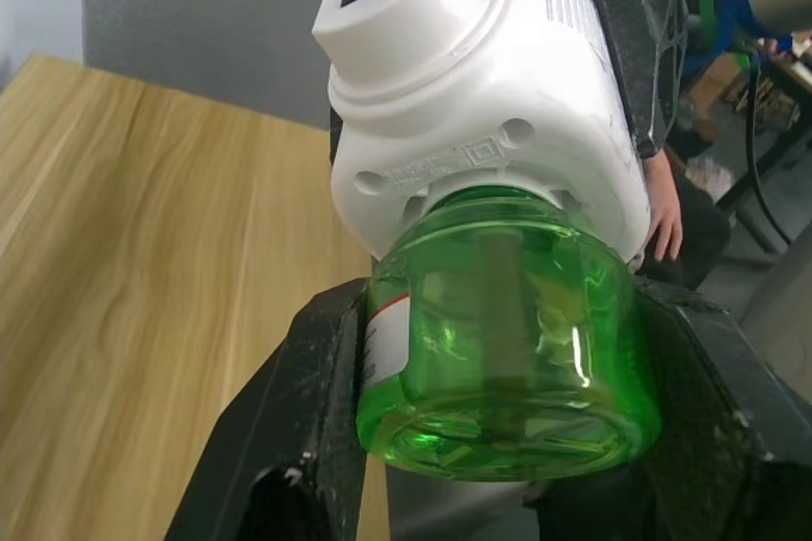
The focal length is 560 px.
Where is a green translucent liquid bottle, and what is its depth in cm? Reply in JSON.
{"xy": [507, 373], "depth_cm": 6.4}
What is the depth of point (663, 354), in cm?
7.4
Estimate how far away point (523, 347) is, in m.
0.07
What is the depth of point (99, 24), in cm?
72.9
